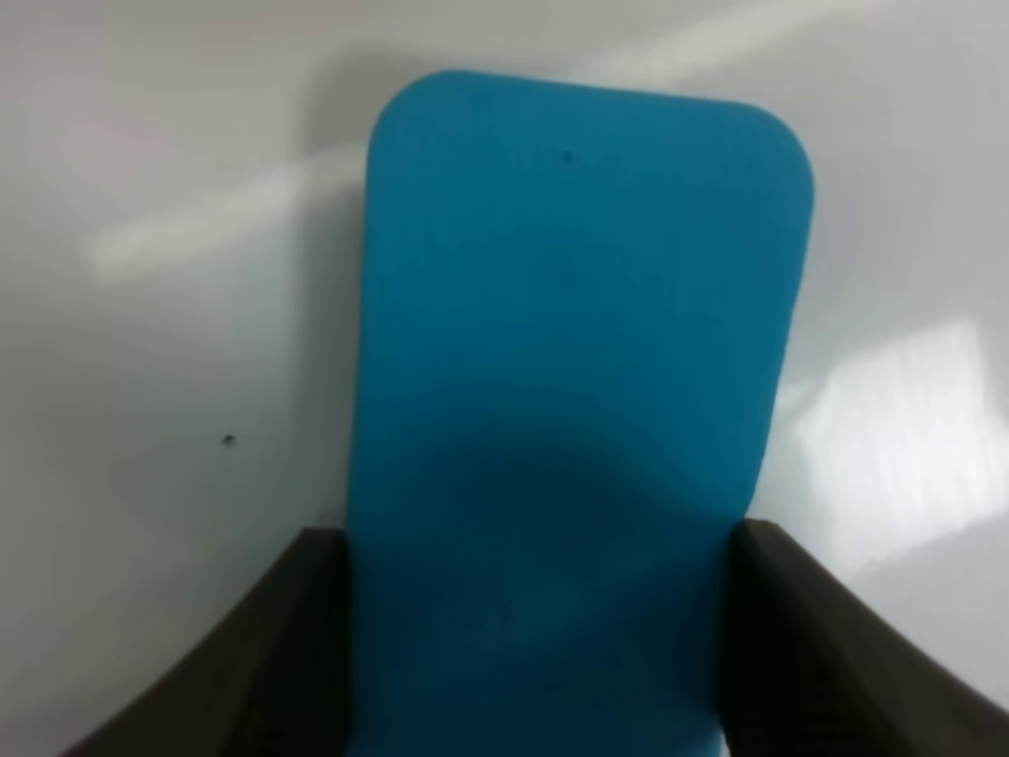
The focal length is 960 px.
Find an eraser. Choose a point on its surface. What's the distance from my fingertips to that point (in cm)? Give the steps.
Where the fingertips would meet: pixel (527, 618), depth ≈ 12.0 cm
Eraser: pixel (576, 396), depth ≈ 10.7 cm
Forward = object depth − fingertip depth = 10.7 − 12.0 = -1.3 cm
Right of the fingertips ≈ 0.5 cm
Down from the fingertips ≈ -2.8 cm
Total distance = √(forward² + right² + down²) = √((-1.3)² + 0.5² + (-2.8)²) = 3.1 cm
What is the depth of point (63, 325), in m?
0.116
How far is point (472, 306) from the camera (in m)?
0.104
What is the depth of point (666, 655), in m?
0.113
